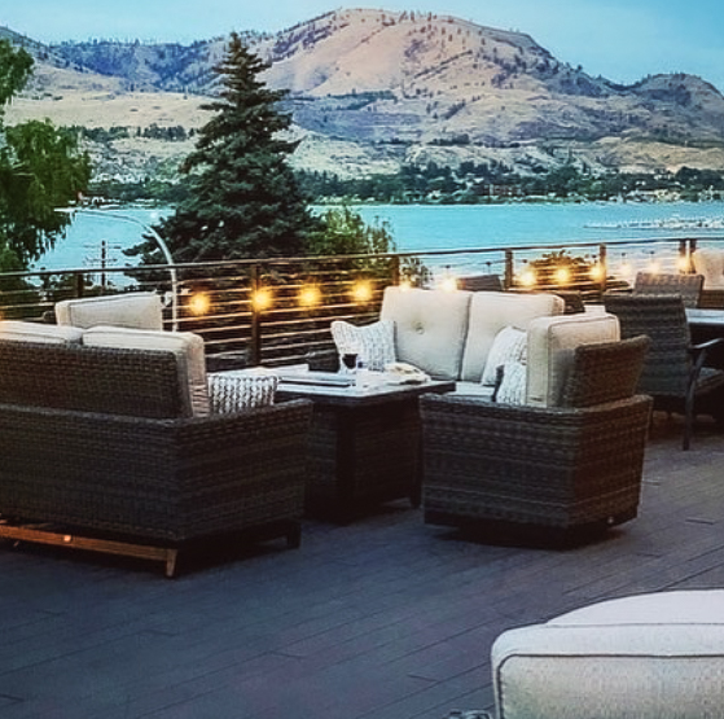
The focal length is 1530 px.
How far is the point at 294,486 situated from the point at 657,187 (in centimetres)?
2134

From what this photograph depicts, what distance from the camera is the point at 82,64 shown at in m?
44.1

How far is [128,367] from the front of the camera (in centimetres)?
585

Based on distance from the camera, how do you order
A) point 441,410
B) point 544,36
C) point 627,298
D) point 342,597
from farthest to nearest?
1. point 544,36
2. point 627,298
3. point 441,410
4. point 342,597

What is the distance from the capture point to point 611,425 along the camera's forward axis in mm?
6307

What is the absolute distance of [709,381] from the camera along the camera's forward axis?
8.91 metres

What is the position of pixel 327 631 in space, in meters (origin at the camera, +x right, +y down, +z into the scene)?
(-0.11, 0.86, 4.94)

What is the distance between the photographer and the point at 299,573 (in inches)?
227

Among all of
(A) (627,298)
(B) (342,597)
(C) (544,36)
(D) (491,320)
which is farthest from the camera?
(C) (544,36)

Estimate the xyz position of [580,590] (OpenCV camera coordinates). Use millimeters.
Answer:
(782, 819, 5498)

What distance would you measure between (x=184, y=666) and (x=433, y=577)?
1347 mm

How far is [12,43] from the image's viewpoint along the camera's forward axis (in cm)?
3847

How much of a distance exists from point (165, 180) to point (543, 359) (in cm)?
3476

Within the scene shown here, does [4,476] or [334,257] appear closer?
[4,476]

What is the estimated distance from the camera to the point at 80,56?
148 feet

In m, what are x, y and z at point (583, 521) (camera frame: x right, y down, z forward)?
(0.89, 0.65, 6.15)

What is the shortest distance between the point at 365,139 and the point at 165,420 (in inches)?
1428

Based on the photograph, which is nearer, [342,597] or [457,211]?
[342,597]

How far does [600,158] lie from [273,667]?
31094mm

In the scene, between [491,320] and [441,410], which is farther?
[491,320]

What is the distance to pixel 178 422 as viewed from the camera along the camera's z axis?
570 cm

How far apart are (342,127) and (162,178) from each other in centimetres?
505

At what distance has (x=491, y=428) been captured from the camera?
247 inches
